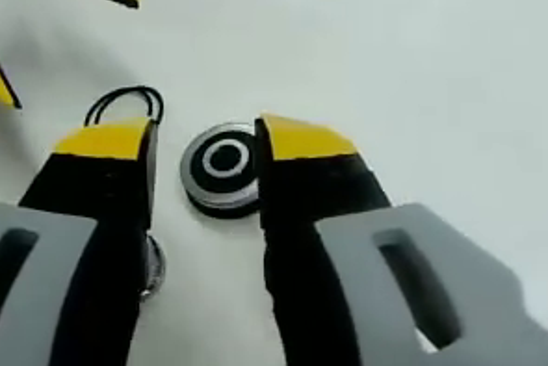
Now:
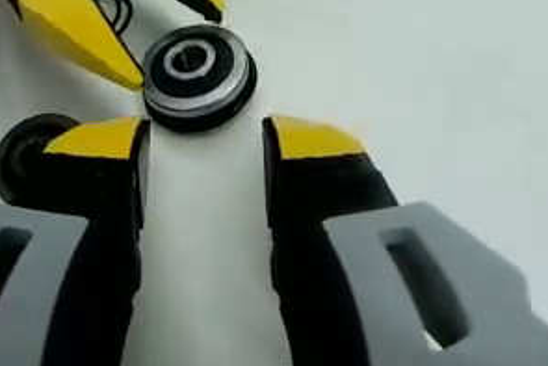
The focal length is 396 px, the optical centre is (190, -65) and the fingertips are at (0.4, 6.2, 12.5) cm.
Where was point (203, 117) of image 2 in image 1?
[241, 207]
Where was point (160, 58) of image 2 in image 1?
[199, 156]
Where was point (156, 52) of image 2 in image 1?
[195, 151]
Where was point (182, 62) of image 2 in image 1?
[219, 161]
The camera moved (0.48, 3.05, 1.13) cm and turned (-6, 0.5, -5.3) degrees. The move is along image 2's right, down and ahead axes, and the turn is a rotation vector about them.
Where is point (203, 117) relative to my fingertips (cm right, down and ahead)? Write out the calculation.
Same point in image 1: (241, 207)
Lens distortion: too large to triangulate
Depth by eye ≈ 12.6 cm
Right of the camera ≈ 0.4 cm
Down from the camera ≈ 6.3 cm
Offset = (right, down, depth) - fingertips = (0.4, 6.3, 12.6) - (0.4, 6.2, 12.5) = (0.0, 0.1, 0.1) cm
Between the fingers? yes
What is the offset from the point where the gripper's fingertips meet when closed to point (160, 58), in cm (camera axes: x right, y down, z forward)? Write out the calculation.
Same point in image 1: (199, 156)
Lens distortion: too large to triangulate
Depth by eye ≈ 14.6 cm
Right of the camera ≈ -1.1 cm
Down from the camera ≈ 4.7 cm
Offset = (right, down, depth) - fingertips = (-1.1, 4.7, 14.6) - (0.4, 6.2, 12.5) = (-1.5, -1.5, 2.1) cm
Between the fingers? no
